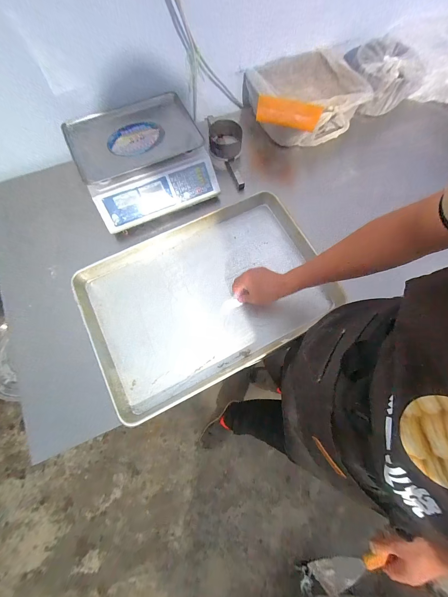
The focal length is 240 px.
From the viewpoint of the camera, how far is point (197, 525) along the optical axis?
45.07 inches

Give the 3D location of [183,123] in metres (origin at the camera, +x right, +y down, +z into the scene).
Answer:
(-0.110, -0.475, 0.654)

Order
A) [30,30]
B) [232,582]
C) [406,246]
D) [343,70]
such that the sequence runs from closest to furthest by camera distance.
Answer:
1. [406,246]
2. [30,30]
3. [343,70]
4. [232,582]

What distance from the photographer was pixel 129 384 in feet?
1.874

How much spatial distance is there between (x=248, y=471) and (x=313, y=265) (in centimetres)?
115.4

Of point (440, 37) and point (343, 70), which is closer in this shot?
point (343, 70)

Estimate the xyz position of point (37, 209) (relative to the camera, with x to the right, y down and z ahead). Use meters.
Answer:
(-0.535, -0.256, 0.693)

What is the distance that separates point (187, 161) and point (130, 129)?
7.77 inches

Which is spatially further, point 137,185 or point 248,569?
point 248,569

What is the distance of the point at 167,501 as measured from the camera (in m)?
1.164

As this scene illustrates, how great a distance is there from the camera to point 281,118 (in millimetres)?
680

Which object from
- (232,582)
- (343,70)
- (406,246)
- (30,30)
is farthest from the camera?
(232,582)

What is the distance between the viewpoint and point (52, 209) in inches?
27.86

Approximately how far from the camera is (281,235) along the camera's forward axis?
2.292 ft

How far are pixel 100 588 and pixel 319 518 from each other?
1025 millimetres

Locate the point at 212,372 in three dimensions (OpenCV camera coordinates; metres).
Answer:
(-0.028, 0.181, 0.586)

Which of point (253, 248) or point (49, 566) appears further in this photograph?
point (49, 566)

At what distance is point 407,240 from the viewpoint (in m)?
0.409

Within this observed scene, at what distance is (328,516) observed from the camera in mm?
1107

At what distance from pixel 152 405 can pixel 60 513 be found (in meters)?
1.139

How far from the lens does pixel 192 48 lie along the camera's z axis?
66.4 cm

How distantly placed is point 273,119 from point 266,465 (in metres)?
1.439

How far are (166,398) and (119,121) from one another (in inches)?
30.51
